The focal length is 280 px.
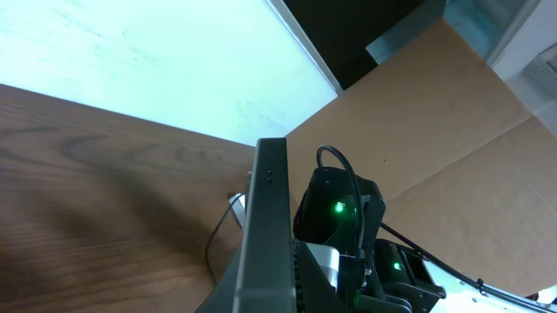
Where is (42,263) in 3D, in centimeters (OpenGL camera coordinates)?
(-26.9, -12.1, -31.6)

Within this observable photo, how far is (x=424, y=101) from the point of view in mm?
910

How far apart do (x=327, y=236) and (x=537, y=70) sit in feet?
10.850

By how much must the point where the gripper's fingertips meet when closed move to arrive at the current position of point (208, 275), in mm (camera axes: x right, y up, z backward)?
(-130, -181, -417)

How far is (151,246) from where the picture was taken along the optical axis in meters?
0.447

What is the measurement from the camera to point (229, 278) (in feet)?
0.222

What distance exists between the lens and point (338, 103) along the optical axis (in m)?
1.042

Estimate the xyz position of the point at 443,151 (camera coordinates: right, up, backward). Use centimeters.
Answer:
(50.7, 1.7, -87.5)

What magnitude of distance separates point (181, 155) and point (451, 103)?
811mm

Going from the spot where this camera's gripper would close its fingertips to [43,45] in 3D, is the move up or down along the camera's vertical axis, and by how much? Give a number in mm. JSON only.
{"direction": "up", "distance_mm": 188}

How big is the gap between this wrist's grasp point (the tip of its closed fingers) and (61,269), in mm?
360

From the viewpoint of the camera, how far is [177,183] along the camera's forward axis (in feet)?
1.935

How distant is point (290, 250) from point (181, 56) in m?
0.538

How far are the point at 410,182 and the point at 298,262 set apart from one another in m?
0.932

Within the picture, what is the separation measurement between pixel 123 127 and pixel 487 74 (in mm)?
999

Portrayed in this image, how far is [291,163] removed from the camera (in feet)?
3.668

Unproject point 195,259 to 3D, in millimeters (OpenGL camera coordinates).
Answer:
(-154, -185, -509)

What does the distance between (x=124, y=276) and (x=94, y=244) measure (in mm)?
58

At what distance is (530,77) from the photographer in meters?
2.581

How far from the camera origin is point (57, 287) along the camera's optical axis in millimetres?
314

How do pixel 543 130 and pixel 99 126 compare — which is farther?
pixel 543 130

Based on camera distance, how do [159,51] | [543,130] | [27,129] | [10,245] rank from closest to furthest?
[10,245], [27,129], [159,51], [543,130]

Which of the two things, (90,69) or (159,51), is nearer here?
(90,69)

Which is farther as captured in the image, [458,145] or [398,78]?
[398,78]

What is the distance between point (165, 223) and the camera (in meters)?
0.500

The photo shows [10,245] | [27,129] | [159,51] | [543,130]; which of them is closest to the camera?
[10,245]

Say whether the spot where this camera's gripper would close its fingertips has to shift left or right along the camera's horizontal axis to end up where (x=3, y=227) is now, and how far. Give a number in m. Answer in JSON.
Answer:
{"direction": "left", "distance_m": 0.302}
